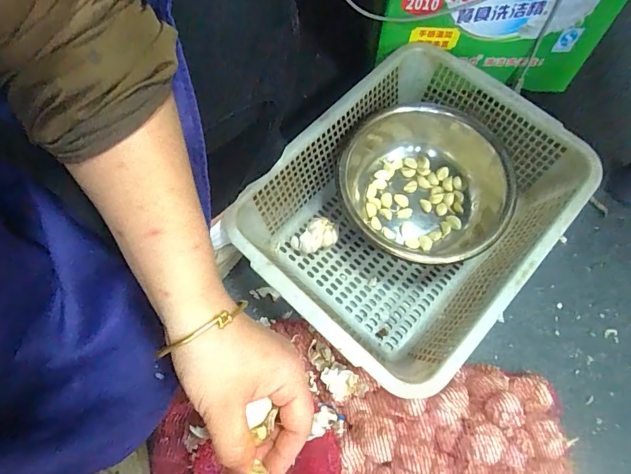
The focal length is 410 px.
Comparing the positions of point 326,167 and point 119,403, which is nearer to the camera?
point 119,403

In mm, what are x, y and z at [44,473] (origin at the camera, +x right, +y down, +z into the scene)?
(-197, 172, 299)

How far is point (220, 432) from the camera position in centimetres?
24.9

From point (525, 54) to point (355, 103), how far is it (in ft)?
1.072

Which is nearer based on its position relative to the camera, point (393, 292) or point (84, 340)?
point (84, 340)

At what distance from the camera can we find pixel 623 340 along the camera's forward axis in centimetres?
65.1

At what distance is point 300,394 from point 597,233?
2.214ft

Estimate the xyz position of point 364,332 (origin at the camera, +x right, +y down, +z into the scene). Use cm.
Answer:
(7.7, 15.1, 65.3)

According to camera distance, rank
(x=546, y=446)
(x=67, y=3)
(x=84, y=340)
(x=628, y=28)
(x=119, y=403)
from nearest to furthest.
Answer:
(x=67, y=3), (x=119, y=403), (x=84, y=340), (x=546, y=446), (x=628, y=28)

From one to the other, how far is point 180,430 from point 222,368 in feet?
1.314

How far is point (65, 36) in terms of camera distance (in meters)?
0.228

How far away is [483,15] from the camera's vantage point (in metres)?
0.655

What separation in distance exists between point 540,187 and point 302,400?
1.964 feet

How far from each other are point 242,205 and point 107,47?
14.17 inches

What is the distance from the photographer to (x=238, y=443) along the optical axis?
25.2 cm

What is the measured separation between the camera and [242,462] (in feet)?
0.846

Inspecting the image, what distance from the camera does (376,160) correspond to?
0.748 metres

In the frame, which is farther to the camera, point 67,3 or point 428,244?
point 428,244

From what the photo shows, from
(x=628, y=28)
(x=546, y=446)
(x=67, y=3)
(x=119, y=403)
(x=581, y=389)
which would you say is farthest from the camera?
(x=628, y=28)

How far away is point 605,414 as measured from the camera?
608mm

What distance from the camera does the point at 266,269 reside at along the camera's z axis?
1.798ft

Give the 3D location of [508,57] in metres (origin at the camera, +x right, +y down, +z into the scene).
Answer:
(0.341, -0.318, 0.727)

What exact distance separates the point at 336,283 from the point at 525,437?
0.331 metres
